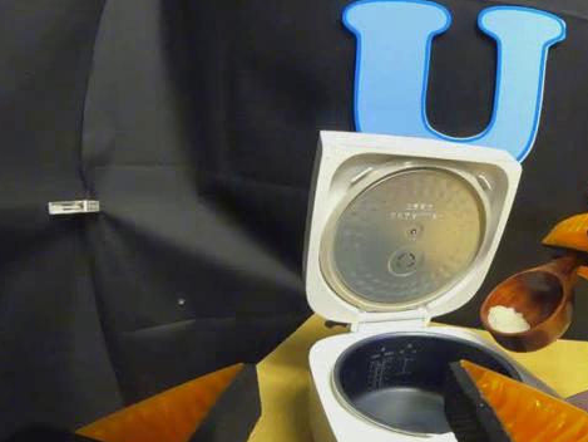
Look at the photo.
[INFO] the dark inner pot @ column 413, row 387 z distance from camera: 18.4 in.
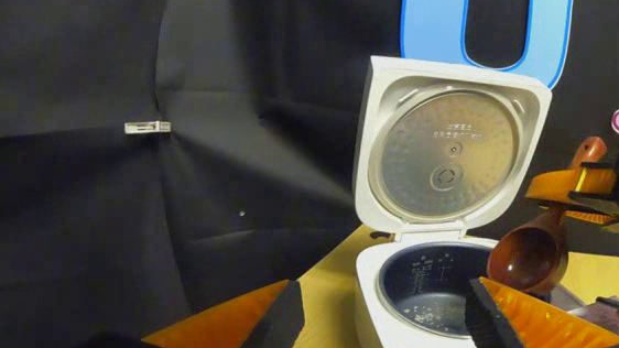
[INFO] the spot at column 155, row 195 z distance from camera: 27.9 in.
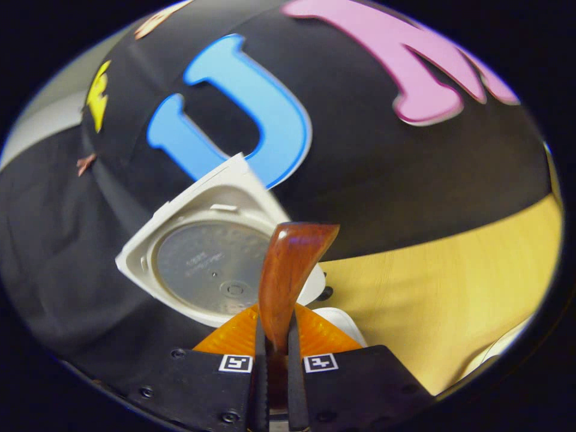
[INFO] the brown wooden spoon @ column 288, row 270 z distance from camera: 3.3 in.
